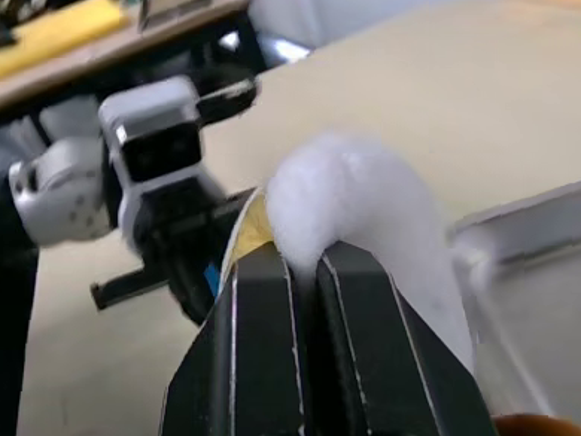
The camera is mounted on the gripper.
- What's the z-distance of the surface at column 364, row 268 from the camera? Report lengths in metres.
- approximately 0.079 metres
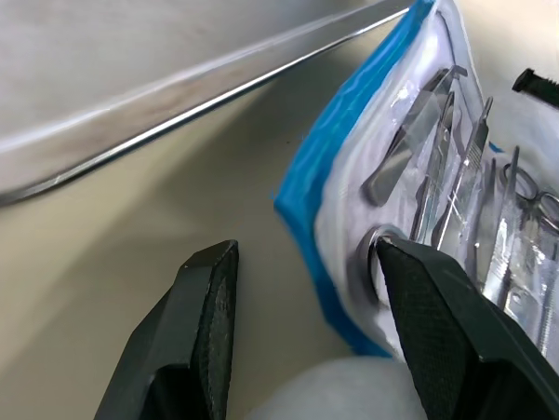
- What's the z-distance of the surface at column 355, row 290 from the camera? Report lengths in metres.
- approximately 0.087 metres
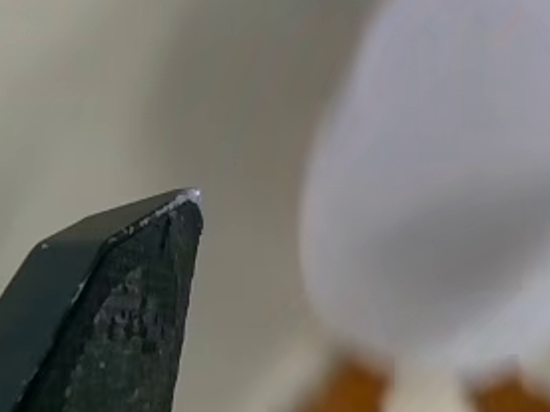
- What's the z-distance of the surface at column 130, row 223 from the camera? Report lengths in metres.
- approximately 0.084 metres
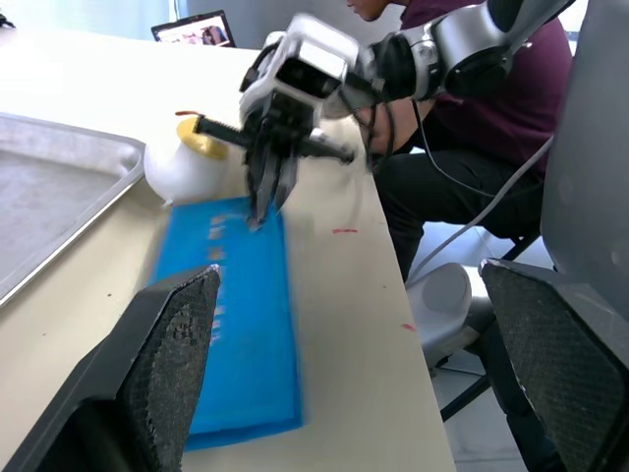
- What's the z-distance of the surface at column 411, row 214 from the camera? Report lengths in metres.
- approximately 0.841 metres
